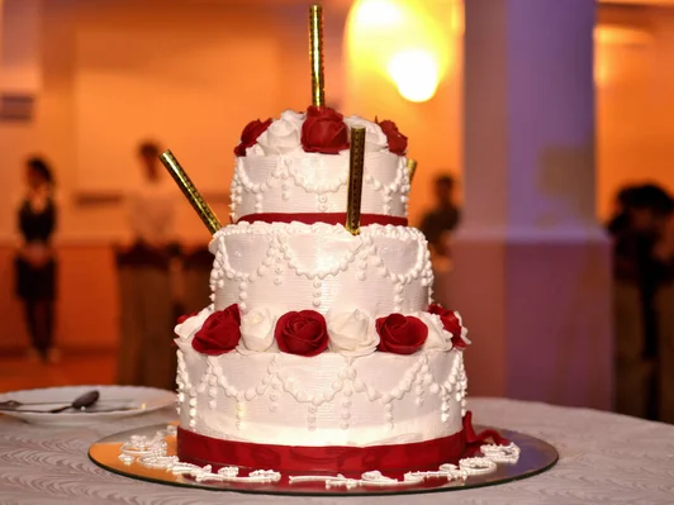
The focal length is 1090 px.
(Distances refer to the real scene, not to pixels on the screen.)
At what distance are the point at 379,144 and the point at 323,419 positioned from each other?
1.76 feet

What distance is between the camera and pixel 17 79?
1057 centimetres

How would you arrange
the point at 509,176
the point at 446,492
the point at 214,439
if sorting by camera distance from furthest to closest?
the point at 509,176, the point at 214,439, the point at 446,492

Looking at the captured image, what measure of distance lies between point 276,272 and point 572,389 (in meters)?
3.91

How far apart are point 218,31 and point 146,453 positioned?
10543 millimetres

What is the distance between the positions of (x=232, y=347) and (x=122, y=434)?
1.29ft

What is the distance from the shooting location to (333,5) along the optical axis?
10.8 metres

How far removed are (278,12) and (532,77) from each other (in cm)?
698

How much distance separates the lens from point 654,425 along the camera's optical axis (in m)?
2.37

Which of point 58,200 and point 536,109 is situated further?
point 58,200

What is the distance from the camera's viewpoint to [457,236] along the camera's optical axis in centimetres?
585

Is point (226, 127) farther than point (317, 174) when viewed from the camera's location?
Yes

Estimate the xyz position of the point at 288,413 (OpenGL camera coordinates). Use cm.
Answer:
(-8, -28, -190)

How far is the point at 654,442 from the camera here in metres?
2.17

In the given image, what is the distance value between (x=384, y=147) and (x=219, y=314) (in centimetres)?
45

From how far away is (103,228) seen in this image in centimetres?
1169

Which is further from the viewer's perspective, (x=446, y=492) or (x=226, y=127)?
(x=226, y=127)

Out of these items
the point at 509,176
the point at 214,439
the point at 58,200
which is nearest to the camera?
the point at 214,439

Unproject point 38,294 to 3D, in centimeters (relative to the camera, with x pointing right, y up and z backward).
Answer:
(-292, -41, -1064)

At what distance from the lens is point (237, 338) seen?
1.96 metres

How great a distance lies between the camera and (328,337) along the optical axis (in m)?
1.90

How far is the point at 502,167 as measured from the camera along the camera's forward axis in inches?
220

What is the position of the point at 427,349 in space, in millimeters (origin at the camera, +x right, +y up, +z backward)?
(165, -178, -1996)
